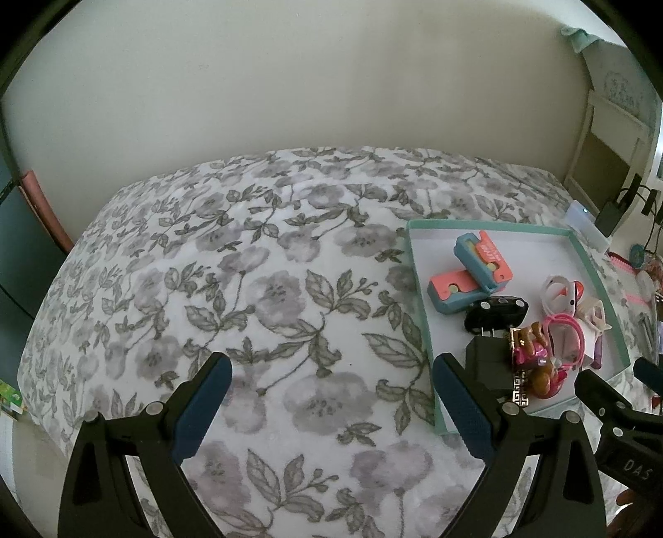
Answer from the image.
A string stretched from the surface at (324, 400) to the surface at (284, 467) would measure 7.3 centimeters.
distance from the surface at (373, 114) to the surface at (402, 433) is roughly 57.1 centimeters
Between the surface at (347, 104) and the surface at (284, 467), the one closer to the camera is the surface at (284, 467).
